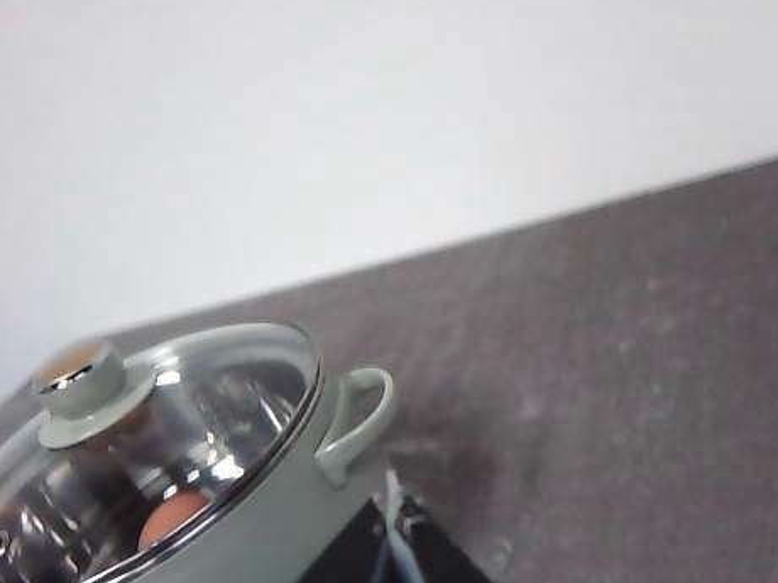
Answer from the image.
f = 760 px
<question>What up/down adjustment of the end effector, in its own frame, centers it on the lid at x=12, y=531, in cm? Answer in JSON. Count up as positive.</question>
<answer>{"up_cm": -18.1}</answer>
<question>The lid sideways from the fingers: how far, in cm? Answer in JSON. Count left as positive.</question>
<answer>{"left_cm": 22.3}</answer>
<question>Along the approach direction, how far must the gripper still advance to reach the lid, in cm? Answer in JSON.</question>
<answer>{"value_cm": 27.2}</answer>
